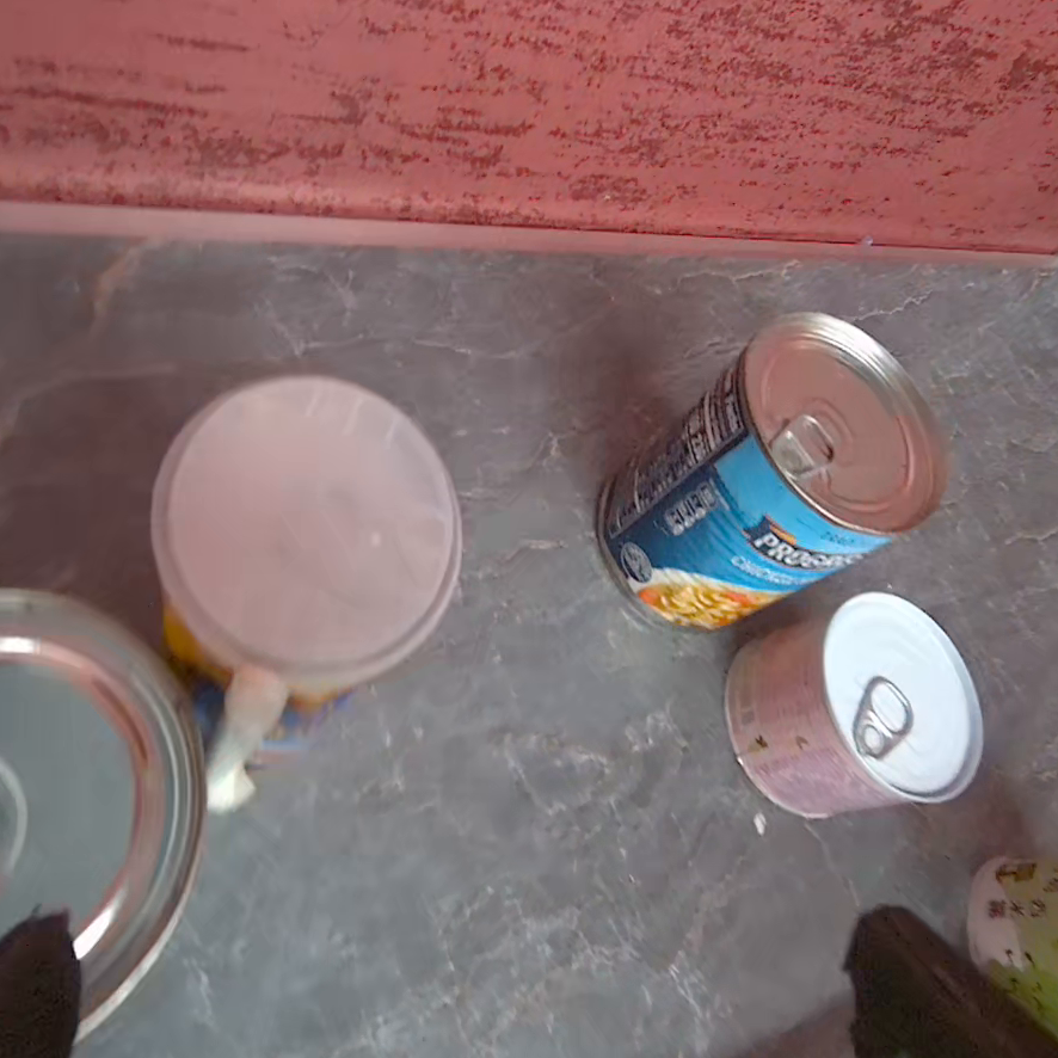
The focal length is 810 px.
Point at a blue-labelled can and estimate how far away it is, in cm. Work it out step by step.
Location: (760, 479)
Endpoints: (693, 409), (847, 564)
Size in pixels = sqrt((847 - 693)**2 + (564 - 409)**2) = 218 px
True size ~ 7.4 cm
Distance from the camera = focal length * true size / size in pixels = 810 * 7.4 / 218 = 27.5 cm
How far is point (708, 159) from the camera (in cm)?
45.6
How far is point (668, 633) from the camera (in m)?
0.36
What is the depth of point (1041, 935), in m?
0.32
